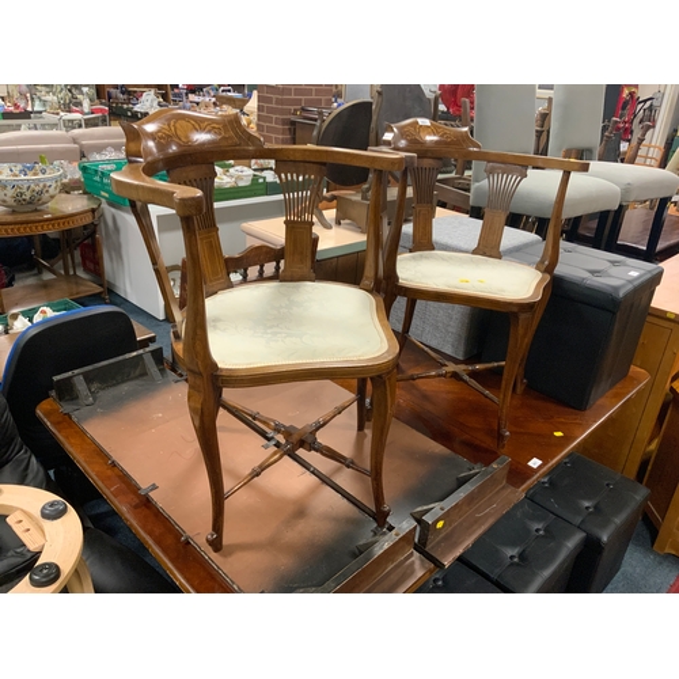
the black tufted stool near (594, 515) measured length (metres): 0.37
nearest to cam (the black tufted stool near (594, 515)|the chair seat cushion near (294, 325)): chair seat cushion
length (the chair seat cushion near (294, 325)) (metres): 0.39
